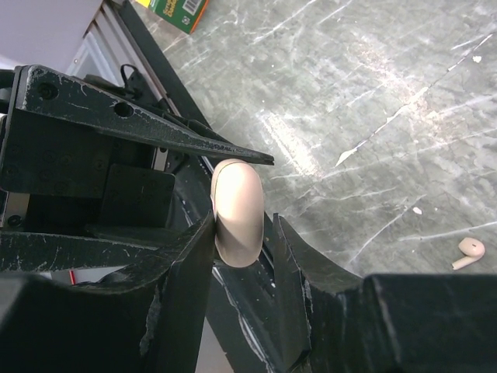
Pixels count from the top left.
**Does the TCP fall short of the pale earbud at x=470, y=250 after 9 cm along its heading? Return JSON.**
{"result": false}

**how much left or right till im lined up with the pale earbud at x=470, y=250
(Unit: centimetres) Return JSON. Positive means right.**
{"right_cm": 18.5}

